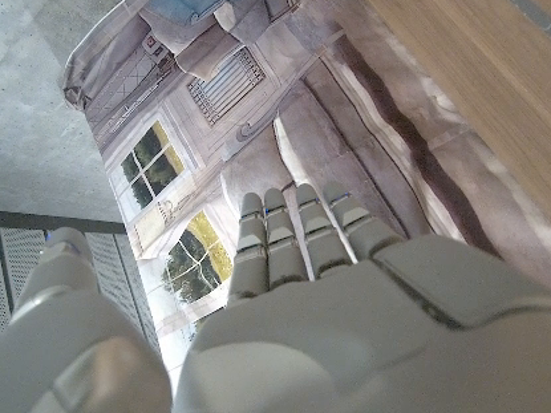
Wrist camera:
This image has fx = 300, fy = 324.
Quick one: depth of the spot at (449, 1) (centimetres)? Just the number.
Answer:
39.5
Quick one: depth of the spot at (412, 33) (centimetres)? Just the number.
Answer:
53.5
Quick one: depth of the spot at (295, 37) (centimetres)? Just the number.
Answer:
70.3
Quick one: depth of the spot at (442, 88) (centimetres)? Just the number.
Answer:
54.6
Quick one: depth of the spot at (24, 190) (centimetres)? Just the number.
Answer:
124.9
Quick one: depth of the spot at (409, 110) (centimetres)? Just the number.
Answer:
56.2
